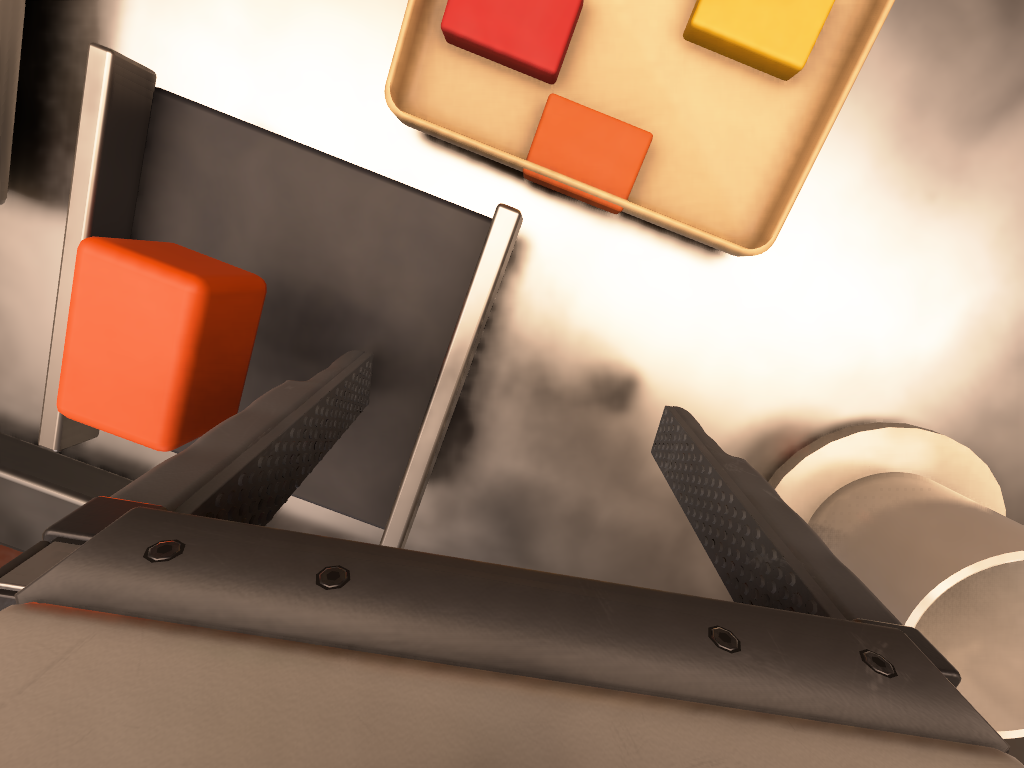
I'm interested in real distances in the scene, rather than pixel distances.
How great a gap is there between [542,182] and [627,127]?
0.136ft

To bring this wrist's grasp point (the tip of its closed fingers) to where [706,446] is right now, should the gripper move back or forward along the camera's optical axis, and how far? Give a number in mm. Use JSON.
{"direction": "back", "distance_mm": 40}

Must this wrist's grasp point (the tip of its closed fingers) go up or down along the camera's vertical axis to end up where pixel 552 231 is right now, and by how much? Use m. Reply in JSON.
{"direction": "up", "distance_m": 0.085}

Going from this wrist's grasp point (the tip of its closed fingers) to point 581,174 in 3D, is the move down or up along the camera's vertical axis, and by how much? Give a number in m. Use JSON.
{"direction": "up", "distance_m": 0.100}

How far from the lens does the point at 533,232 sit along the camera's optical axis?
234 millimetres

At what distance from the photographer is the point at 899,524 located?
203mm

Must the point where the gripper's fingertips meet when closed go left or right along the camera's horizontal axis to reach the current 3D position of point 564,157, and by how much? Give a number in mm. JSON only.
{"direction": "right", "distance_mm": 21}

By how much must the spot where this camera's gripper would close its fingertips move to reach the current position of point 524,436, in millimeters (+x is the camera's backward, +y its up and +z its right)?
(-51, -20, 5)

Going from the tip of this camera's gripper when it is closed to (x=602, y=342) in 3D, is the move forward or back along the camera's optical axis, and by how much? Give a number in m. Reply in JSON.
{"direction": "forward", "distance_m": 0.037}

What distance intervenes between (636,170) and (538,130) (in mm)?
46

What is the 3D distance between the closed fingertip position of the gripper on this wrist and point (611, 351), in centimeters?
6.8

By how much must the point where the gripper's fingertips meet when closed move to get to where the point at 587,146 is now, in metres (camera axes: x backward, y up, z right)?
(0.007, 0.111, 0.031)

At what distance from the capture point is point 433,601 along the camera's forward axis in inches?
2.63

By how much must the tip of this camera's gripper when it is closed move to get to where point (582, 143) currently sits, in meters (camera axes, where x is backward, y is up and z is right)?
(0.008, 0.112, 0.028)

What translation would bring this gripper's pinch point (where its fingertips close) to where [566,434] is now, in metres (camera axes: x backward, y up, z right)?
(-0.050, -0.019, 0.028)

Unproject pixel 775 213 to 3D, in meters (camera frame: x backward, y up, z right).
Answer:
(-0.206, 0.075, 0.116)

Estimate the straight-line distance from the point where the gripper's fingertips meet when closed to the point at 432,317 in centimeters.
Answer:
5.4

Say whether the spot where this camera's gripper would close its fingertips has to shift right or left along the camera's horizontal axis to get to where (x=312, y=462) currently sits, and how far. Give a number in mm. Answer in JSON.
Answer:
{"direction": "left", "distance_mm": 66}

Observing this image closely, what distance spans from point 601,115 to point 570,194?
33 millimetres

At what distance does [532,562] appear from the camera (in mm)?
278
